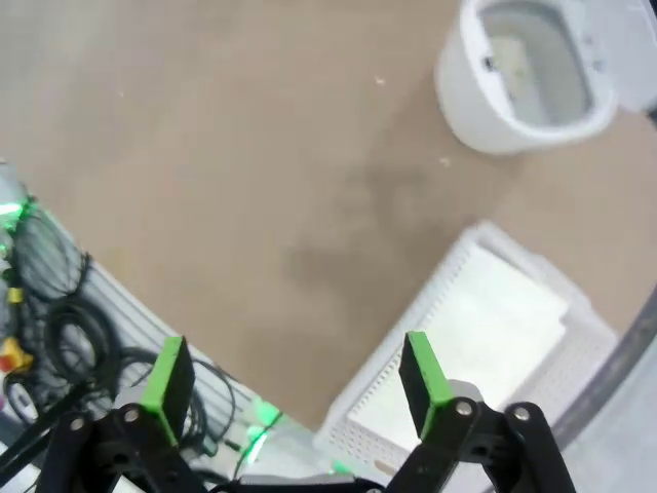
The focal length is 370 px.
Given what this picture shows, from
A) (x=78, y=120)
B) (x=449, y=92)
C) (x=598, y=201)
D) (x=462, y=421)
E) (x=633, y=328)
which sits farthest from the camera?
(x=633, y=328)

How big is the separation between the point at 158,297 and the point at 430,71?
42.0 centimetres

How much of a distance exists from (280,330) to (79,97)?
42.4 cm

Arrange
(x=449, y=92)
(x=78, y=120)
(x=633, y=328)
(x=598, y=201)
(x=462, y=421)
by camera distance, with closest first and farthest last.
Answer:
(x=462, y=421), (x=449, y=92), (x=598, y=201), (x=78, y=120), (x=633, y=328)

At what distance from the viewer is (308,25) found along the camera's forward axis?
0.363 meters

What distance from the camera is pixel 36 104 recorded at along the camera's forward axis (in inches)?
16.24

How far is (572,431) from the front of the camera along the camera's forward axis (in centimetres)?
127.2

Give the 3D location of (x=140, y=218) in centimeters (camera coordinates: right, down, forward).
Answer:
(-23.6, -4.6, 42.4)

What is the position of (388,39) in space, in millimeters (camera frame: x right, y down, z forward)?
(65, -235, 357)

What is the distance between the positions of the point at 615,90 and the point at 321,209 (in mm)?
310

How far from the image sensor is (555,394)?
347 mm

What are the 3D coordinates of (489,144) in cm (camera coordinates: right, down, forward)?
(15.1, -10.5, 32.1)

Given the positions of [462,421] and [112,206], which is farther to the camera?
[112,206]

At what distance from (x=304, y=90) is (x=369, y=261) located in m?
0.199

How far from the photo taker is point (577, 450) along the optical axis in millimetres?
1179

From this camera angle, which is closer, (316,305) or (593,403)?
(316,305)

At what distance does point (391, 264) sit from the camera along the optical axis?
401mm

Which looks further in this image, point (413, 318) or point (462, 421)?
point (413, 318)

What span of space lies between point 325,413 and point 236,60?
43.8 centimetres

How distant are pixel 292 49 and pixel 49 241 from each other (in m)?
0.605

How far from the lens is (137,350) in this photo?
2.035ft

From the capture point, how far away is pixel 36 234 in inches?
23.66

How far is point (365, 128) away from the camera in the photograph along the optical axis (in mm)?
379
